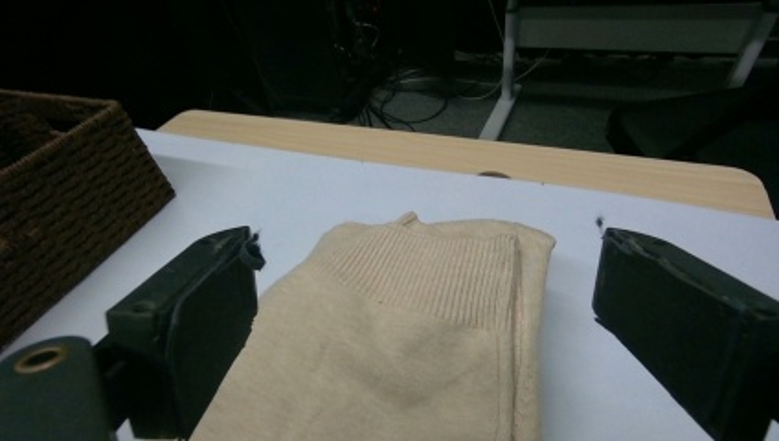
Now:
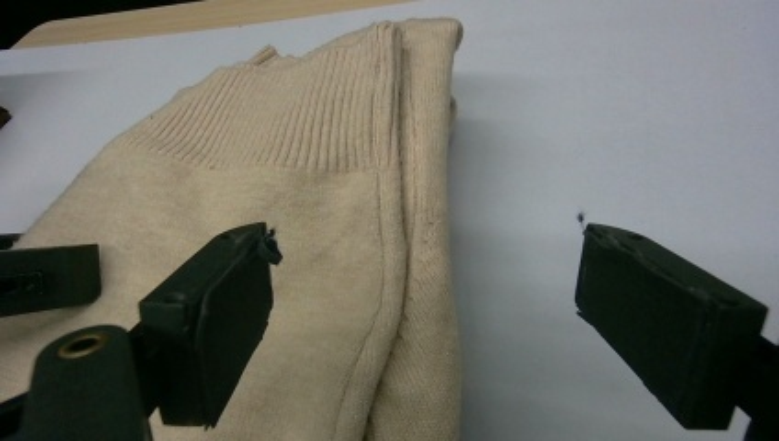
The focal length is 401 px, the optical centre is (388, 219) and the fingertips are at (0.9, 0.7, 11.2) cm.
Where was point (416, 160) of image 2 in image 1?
[522, 330]
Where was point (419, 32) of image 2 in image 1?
[528, 239]
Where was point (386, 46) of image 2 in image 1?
[511, 252]
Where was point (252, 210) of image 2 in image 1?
[412, 342]
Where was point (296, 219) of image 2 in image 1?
[440, 353]
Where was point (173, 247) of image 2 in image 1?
[358, 356]
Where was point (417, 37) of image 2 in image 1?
[526, 243]
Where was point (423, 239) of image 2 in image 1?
[525, 386]
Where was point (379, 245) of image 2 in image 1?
[497, 384]
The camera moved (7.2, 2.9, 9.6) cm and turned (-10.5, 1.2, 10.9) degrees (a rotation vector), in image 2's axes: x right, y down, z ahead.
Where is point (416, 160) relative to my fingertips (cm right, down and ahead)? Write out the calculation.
In image 1: (522, 330)
Lens distortion: small
With the camera's turn undone = (522, 330) rotated by (10.5, -1.2, -10.9) degrees = (520, 229)
Disparity in x = 520 - 416 = 104 px
Pixels from centre = 520 - 388 = 132 px
Depth = (focal length × move right - pixels from centre × move ahead) / disparity = (401 × 7.2 - 132 × 9.6) / 104 = (2887.2 - 1267.2) / 104 = 1620 / 104 = 15.6 cm
Right of the camera = (x - centre x) × depth / focal length = (416 - 388) × 15.6 / 401 = 1.1 cm
Down from the camera = (y - centre y) × depth / focal length = (160 - 219) × 15.6 / 401 = -2.3 cm
From the fingertips = (right, down, depth) - fingertips = (1.1, -2.3, 15.6) - (0.9, 0.7, 11.2) = (0.2, -3.0, 4.4) cm
Between the fingers? no
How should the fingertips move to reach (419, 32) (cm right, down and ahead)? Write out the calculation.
In image 1: (528, 239)
Lens distortion: small
With the camera's turn undone = (528, 239) rotated by (10.5, -1.2, -10.9) degrees = (515, 139)
Disparity in y = 139 - 32 = 107 px
Pixels from centre = 139 - 219 = -80 px
Depth = (focal length × move down - pixels from centre × move ahead) / disparity = (401 × 2.9 - (-80) × 9.6) / 107 = (1162.9 - (-768)) / 107 = 1930.9 / 107 = 18.0 cm
Right of the camera = (x - centre x) × depth / focal length = (419 - 388) × 18.0 / 401 = 1.4 cm
Down from the camera = (y - centre y) × depth / focal length = (32 - 219) × 18.0 / 401 = -8.4 cm
From the fingertips = (right, down, depth) - fingertips = (1.4, -8.4, 18.0) - (0.9, 0.7, 11.2) = (0.5, -9.1, 6.8) cm
Between the fingers? no
